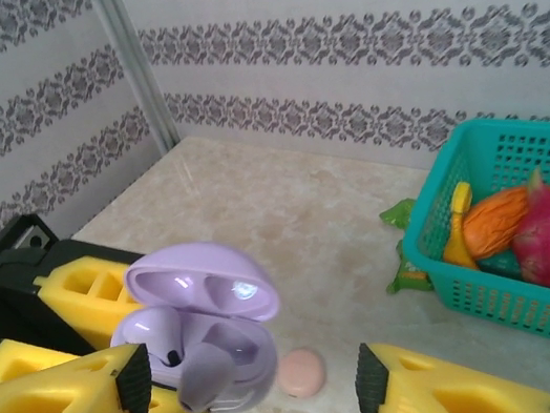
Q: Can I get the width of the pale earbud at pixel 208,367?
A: 1.1 cm
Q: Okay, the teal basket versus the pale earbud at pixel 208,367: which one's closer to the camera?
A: the pale earbud
